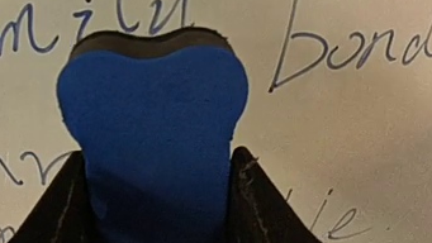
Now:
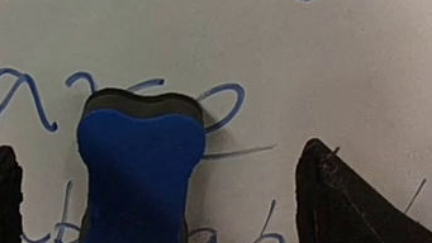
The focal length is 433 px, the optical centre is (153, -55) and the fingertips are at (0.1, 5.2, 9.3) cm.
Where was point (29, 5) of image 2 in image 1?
out of view
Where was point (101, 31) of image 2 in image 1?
[32, 128]
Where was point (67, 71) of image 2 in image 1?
[19, 151]
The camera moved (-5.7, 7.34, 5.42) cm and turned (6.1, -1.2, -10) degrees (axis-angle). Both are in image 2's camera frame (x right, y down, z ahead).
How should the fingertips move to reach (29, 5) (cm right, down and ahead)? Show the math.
Same point in image 1: out of view, so can't triangulate
Estimated depth ≈ 13.5 cm
Right of the camera = (x - centre x) · depth / focal length = (29 - 153) · 13.5 / 433 = -3.9 cm
Down from the camera = (y - centre y) · depth / focal length = (5 - (-55)) · 13.5 / 433 = 1.9 cm
Offset = (right, down, depth) - fingertips = (-3.9, 1.9, 13.5) - (0.1, 5.2, 9.3) = (-4.0, -3.3, 4.2) cm
Between the fingers? no
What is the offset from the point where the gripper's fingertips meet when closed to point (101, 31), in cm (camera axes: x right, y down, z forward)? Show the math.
Same point in image 1: (32, 128)
Lens distortion: too large to triangulate
Estimated depth ≈ 13.5 cm
Right of the camera = (x - centre x) · depth / focal length = (101 - 153) · 13.5 / 433 = -1.6 cm
Down from the camera = (y - centre y) · depth / focal length = (31 - (-55)) · 13.5 / 433 = 2.7 cm
Offset = (right, down, depth) - fingertips = (-1.6, 2.7, 13.5) - (0.1, 5.2, 9.3) = (-1.7, -2.5, 4.2) cm
Between the fingers? no
